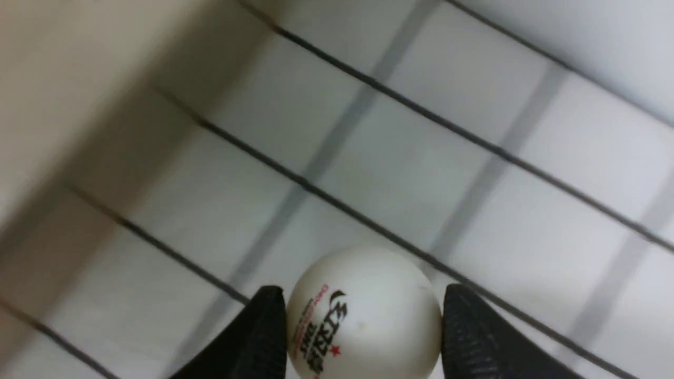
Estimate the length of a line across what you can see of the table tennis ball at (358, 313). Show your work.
Actual size ≈ 3.4 cm
Edge pixels: (287, 313), (440, 313)
Size in the image = 440 - 287 = 153 px
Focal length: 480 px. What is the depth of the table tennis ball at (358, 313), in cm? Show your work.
Depth = focal length * actual size / size in the image = 480 * 3.4 / 153 = 10.7 cm
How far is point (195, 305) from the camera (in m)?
0.15
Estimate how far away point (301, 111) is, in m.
0.15
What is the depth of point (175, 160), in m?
0.15
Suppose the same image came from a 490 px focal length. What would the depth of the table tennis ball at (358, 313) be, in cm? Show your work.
Depth = focal length * actual size / size in the image = 490 * 3.4 / 153 = 10.9 cm
